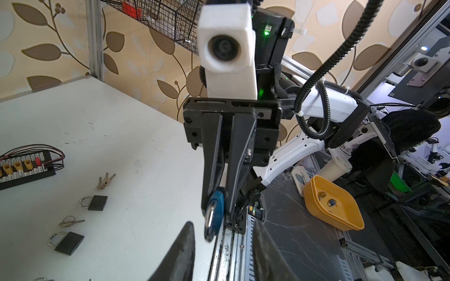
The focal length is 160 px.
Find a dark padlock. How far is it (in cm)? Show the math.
Position in the image: (68, 245)
Edges: (50, 236), (78, 246)
Size in the image = √((78 - 50)² + (246 - 236)²) = 30 px
Physical size ≈ 5.8 cm
Distance from the camera = focal length · physical size / size in the image = 160 · 5.8 / 30 = 30.9 cm
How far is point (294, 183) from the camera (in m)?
0.771
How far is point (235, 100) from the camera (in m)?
0.157
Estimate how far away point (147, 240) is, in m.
0.367
